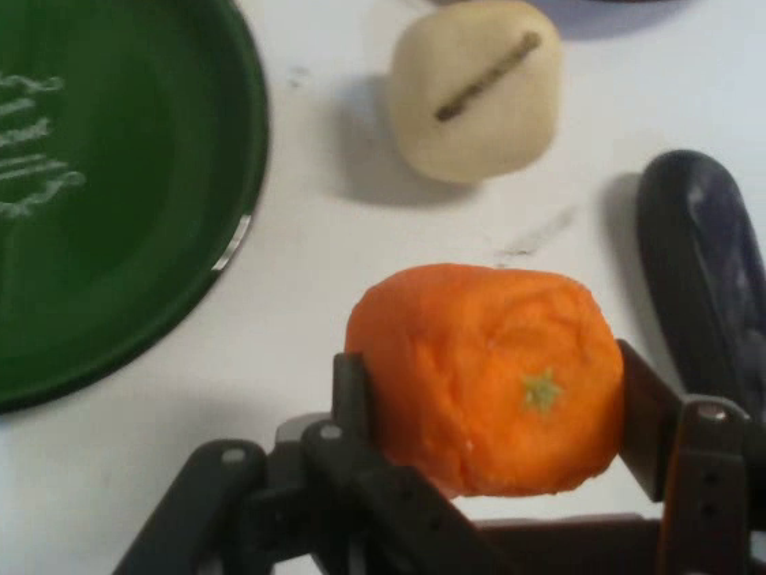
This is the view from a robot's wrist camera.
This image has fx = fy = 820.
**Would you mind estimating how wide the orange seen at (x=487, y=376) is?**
Approx. 0.049 m

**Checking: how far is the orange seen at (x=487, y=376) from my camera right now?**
Approx. 0.153 m

